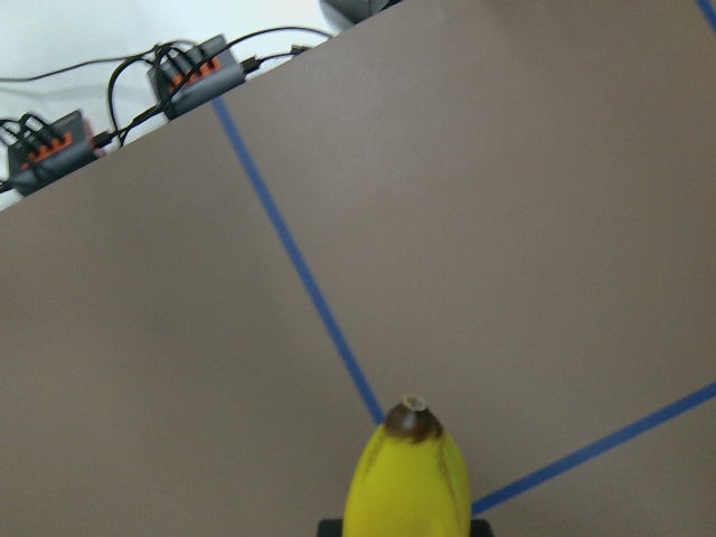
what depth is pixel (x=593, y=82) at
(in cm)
42.3 cm.

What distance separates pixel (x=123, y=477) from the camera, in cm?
40.3 cm.

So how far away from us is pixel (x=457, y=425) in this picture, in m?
0.397 m.

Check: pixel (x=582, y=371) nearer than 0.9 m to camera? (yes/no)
Yes.

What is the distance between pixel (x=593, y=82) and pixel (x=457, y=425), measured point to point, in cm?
29.9 cm.

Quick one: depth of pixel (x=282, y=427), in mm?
402 mm.

